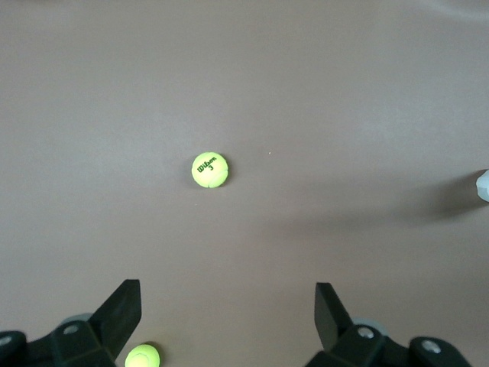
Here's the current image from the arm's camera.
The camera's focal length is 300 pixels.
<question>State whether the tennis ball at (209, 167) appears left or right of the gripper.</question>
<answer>Left.</answer>
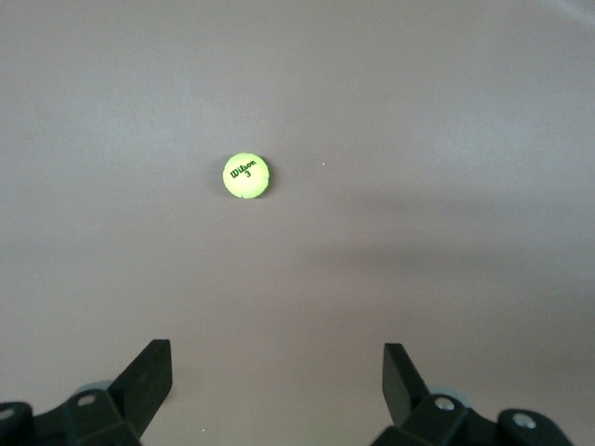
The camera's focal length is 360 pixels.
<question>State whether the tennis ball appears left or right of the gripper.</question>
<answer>Left.</answer>
